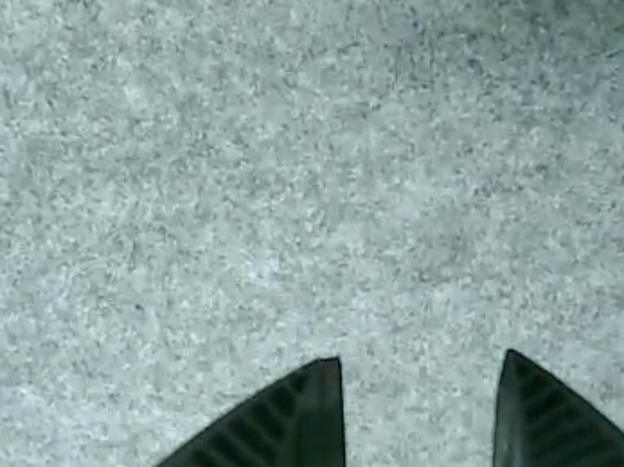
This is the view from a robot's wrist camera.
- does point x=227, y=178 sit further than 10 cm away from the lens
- yes
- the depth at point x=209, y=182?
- The depth is 22.1 cm.
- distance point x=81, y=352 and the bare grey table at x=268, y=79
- About 9.8 cm.
